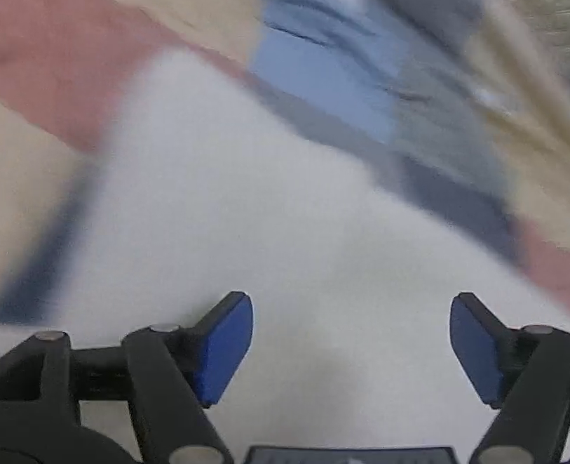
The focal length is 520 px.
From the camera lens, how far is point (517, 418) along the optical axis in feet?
0.231

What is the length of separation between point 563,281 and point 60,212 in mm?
522

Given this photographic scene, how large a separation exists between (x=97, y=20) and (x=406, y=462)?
41.3 cm

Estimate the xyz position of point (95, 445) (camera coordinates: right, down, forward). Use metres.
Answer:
(-0.027, 0.030, 0.065)

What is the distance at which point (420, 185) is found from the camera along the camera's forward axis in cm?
49.6

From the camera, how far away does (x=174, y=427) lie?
7.3cm

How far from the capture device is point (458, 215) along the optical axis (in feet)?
1.641

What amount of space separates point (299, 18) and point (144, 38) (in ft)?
0.693

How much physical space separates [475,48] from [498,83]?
60mm

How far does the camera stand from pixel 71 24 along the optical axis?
1.186 ft

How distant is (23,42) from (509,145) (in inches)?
22.88

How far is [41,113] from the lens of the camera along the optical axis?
0.304 metres

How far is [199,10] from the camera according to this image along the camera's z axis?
47.7 cm

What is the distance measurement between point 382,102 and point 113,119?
31.8cm

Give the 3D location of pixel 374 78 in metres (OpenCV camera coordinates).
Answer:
(0.098, -0.169, 0.562)

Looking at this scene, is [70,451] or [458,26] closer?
[70,451]

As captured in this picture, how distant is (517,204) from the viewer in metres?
0.569

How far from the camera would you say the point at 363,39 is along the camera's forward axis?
57.0 centimetres

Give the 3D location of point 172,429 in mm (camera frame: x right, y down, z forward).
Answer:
(-17, 29, 72)
